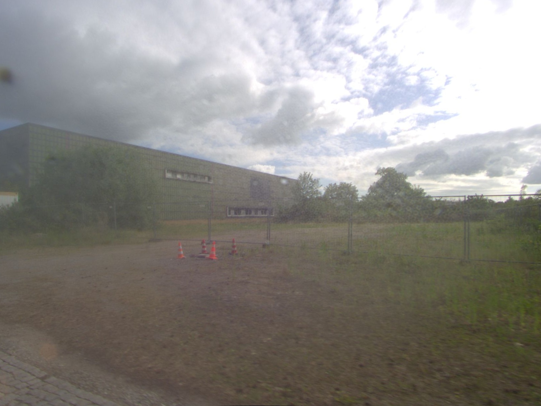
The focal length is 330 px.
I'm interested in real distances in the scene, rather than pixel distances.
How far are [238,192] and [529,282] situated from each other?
59.2m

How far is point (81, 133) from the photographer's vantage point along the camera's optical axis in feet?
123

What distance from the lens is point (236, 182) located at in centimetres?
6455

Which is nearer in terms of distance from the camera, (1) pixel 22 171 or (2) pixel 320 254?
(2) pixel 320 254

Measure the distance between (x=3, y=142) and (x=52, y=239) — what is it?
91.3ft

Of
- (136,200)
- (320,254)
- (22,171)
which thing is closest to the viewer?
(320,254)

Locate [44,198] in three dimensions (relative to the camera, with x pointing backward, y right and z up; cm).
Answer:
(-2081, -1454, 31)

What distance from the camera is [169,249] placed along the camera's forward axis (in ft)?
44.0

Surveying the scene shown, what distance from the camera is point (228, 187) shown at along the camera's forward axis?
6212 cm

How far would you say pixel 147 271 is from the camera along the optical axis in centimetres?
848

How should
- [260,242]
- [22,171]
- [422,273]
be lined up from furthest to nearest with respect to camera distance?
[22,171] > [260,242] > [422,273]

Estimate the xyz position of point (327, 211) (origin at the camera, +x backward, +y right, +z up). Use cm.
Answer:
(-5471, 928, -144)

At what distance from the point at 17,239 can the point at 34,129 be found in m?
22.7

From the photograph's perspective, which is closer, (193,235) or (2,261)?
(2,261)

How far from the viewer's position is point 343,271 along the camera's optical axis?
877cm

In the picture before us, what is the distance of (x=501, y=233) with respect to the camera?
20.6 m

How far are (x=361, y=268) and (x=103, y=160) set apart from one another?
21.6 meters

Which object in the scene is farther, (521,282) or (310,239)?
(310,239)

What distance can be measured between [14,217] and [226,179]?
43.3m

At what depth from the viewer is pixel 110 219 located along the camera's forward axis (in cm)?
2404

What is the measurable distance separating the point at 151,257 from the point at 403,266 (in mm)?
7912

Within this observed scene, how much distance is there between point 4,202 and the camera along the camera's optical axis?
62.6 feet

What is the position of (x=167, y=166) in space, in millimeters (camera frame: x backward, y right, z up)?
(-48821, -15376, 5122)
